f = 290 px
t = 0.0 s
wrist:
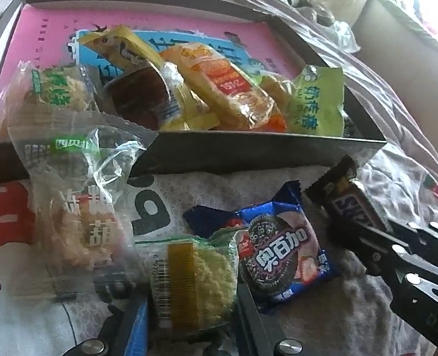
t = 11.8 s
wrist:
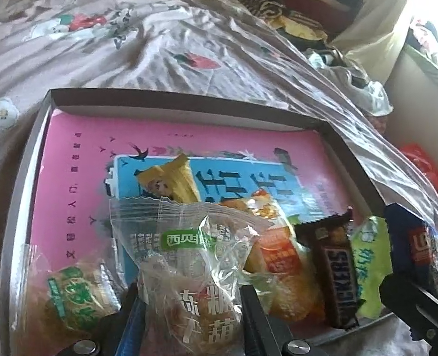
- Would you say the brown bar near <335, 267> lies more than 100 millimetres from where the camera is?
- Yes.
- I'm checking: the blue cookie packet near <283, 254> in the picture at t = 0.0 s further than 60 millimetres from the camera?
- Yes.
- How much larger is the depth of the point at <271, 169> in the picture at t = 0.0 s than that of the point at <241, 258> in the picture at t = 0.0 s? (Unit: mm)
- ~61 millimetres.
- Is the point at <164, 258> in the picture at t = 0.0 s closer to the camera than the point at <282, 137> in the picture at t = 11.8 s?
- Yes.
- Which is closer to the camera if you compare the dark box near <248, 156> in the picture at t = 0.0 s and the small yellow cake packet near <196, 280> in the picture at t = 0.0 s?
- The small yellow cake packet.
